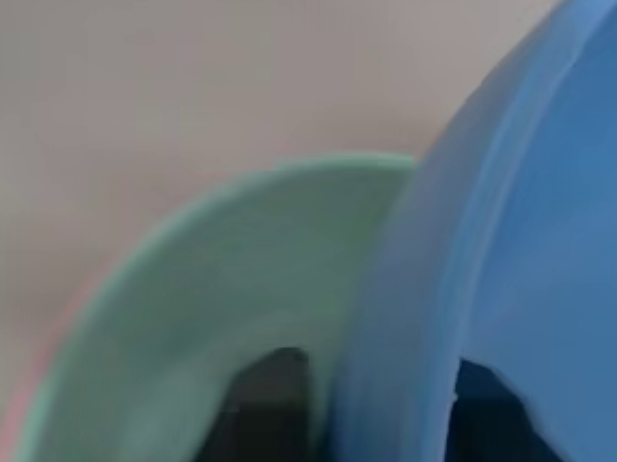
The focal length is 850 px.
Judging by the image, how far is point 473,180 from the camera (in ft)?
0.21

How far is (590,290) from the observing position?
12.8cm

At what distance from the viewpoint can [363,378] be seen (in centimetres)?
7.1

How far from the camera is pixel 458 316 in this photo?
2.47 inches

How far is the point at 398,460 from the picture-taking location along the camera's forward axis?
6.3 cm

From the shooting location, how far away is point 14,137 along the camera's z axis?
199mm

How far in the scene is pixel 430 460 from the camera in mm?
62

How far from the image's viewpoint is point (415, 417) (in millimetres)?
63
